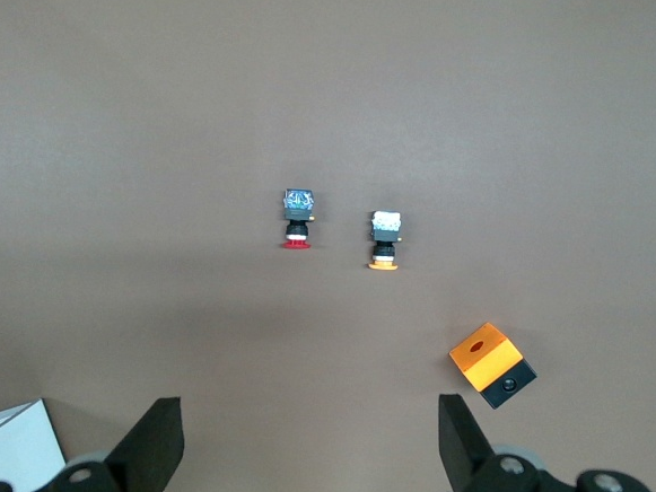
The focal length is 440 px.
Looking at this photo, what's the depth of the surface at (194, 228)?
Around 60.4 cm.
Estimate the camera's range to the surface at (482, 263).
Around 60.2 cm.
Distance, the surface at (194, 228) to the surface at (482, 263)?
Around 40.1 cm.
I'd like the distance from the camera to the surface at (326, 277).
Around 60.9 cm.
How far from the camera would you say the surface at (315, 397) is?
Around 63.0 cm.
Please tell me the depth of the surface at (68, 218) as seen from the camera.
Around 60.5 cm.
